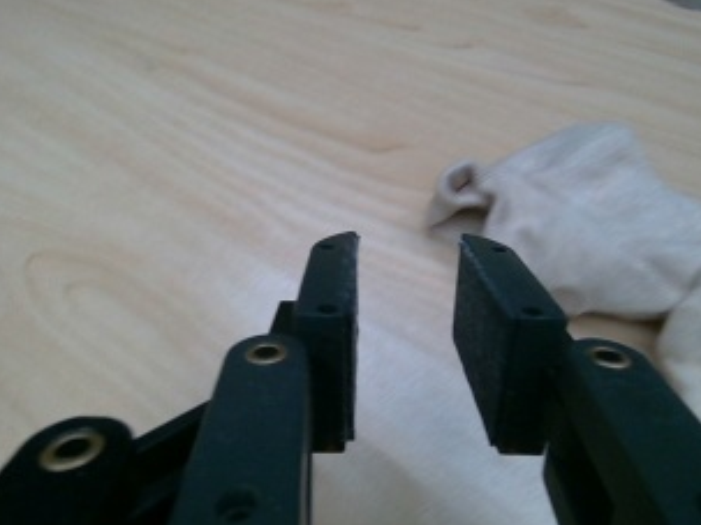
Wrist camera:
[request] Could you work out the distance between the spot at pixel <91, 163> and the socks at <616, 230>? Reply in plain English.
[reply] Taking depth into account, the spot at pixel <91, 163> and the socks at <616, 230> are 19.9 cm apart.
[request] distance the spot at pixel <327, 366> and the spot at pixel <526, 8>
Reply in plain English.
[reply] Taking depth into account, the spot at pixel <327, 366> and the spot at pixel <526, 8> are 30.2 cm apart.
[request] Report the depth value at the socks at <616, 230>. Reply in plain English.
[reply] Seen from the camera, the socks at <616, 230> lies at a depth of 15.7 cm.
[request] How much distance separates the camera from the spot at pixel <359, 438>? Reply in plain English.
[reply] Relative to the camera, the spot at pixel <359, 438> sits at a depth of 13.7 cm.
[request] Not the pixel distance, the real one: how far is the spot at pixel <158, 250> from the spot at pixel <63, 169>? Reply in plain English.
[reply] Between the spot at pixel <158, 250> and the spot at pixel <63, 169>, the distance is 6.3 cm.
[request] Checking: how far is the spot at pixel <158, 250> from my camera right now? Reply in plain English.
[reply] In this image, the depth of the spot at pixel <158, 250> is roughly 17.8 cm.
